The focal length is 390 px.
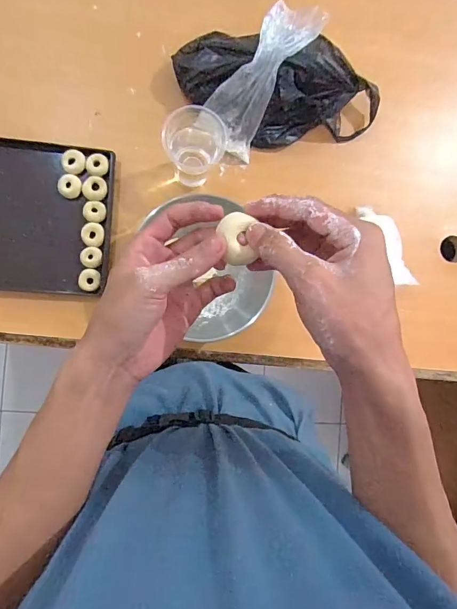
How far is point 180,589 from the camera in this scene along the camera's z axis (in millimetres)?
210

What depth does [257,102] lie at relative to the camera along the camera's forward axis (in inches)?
23.34

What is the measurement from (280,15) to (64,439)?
0.61 meters

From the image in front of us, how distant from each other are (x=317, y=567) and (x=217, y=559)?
0.187ft

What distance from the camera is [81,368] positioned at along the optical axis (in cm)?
27.8

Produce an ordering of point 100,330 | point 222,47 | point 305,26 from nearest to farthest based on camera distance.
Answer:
point 100,330 < point 305,26 < point 222,47

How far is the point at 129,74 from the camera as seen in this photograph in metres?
0.66

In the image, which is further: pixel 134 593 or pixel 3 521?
pixel 3 521

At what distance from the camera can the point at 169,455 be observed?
34.1cm

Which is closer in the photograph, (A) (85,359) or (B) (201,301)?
(A) (85,359)

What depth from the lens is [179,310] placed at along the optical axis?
325mm

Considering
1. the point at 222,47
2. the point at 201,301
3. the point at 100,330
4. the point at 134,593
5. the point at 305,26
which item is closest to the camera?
the point at 134,593

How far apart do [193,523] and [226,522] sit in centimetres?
2.2

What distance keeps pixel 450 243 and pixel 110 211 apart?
616 millimetres

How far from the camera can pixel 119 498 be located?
0.29 metres

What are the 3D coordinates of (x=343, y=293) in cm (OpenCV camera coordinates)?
(7.0, -0.7, 23.6)

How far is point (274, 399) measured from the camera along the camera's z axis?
0.52 m

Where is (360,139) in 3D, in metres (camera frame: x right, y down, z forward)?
(0.259, -0.324, 0.758)

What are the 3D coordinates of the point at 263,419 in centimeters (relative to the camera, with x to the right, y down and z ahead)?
(4.1, 13.5, 45.7)

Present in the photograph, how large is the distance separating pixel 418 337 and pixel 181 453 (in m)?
0.59

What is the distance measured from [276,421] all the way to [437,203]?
55.7cm

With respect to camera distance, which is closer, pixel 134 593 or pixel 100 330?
pixel 134 593

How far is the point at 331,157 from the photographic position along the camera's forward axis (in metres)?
0.77
